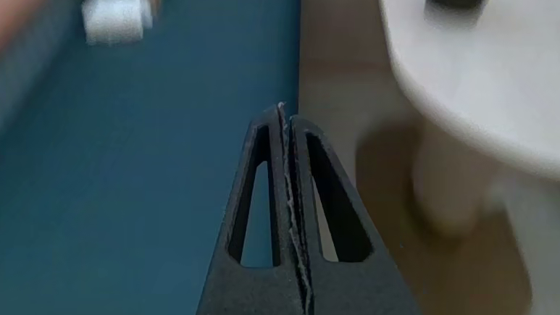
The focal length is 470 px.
<question>how far between the spot at [20, 250] and the spot at [282, 6]
(Unit: inches) Tell me briefly.</question>
<answer>~31.4 inches</answer>
<question>Work out how far the spot at [282, 6] is from the camera's viewpoint. (Unit: inches) Tell me briefly.</question>
<answer>44.4 inches.</answer>
<question>What is the distance between the camera and the spot at [527, 95]? (Unit: inches) Answer in a sentence.</question>
<answer>I'd say 17.0 inches.</answer>
<question>depth of the spot at [194, 39]
(Unit: inches) Answer in a sentence.</question>
<answer>It's 39.5 inches away.</answer>
